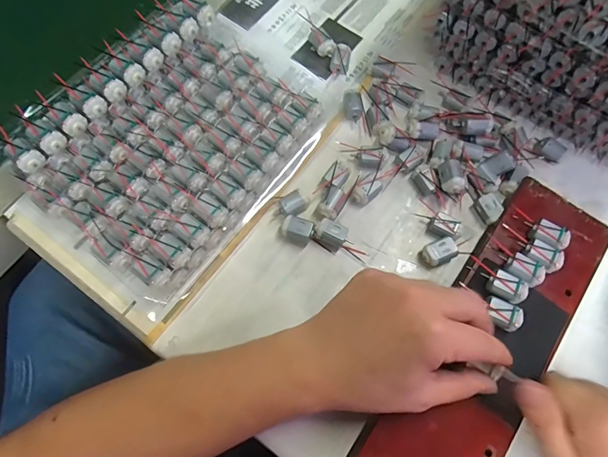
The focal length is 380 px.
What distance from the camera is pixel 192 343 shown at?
0.312 meters

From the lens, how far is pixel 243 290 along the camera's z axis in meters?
0.324

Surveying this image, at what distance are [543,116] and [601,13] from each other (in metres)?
0.117

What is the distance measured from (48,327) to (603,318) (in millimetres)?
545

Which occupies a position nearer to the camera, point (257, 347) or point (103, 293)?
point (257, 347)

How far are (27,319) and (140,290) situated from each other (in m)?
0.198

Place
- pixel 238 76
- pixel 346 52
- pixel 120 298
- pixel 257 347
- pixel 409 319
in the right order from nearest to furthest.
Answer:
pixel 409 319 → pixel 257 347 → pixel 120 298 → pixel 238 76 → pixel 346 52

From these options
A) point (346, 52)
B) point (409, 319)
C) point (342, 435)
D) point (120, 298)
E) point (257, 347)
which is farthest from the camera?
point (346, 52)

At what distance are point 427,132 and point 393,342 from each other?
0.217 m

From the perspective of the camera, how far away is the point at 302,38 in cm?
41.6

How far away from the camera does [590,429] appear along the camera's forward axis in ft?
0.737

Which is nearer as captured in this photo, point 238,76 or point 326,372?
point 326,372

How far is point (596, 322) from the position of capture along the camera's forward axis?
0.325 m

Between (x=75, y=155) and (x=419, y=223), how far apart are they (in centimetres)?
30.7

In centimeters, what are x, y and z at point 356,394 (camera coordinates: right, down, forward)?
(3.1, 9.8, 22.5)

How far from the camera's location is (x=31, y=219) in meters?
0.338

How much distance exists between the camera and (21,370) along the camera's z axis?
409mm

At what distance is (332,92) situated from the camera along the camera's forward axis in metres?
0.396

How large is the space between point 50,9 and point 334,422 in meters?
0.748

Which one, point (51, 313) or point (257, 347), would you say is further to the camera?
point (51, 313)

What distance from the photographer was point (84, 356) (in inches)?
16.64

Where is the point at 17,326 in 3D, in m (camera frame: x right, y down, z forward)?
(-0.319, 0.109, 0.422)

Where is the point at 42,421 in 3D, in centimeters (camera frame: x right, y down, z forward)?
(-18.5, 13.6, 26.8)
